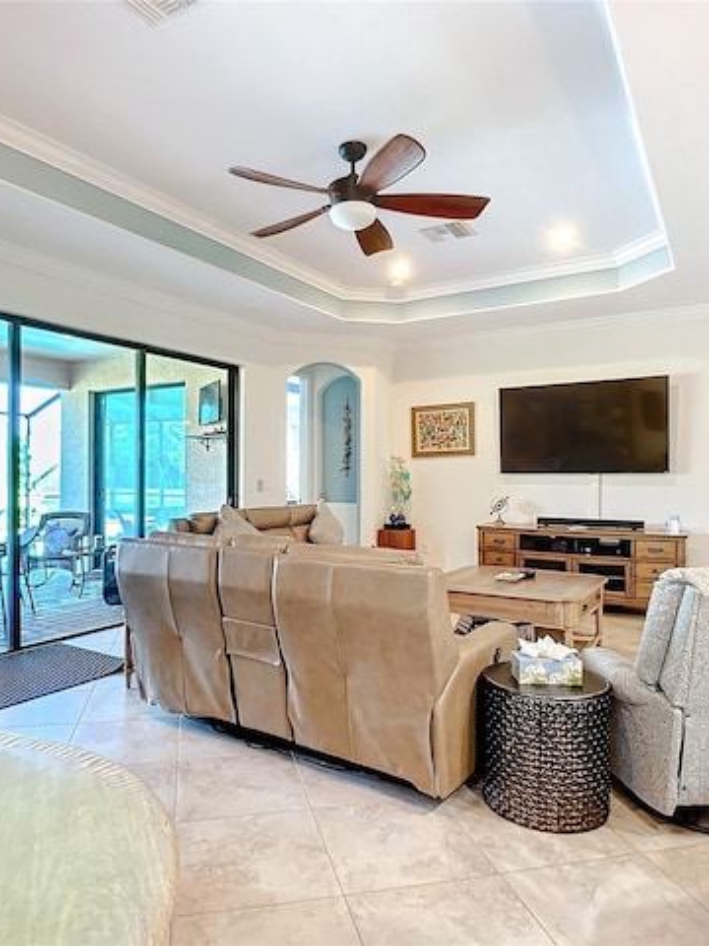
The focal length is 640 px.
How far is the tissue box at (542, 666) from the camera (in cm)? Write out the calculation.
Endpoints: (511, 668), (583, 671)
Physical size ≈ 26.1 cm
Size in the image = √((583 − 511)² + (671 − 668)²) = 72 px
Distance from the camera = focal length × physical size / size in the image = 640 × 26.1 / 72 = 232.0 cm
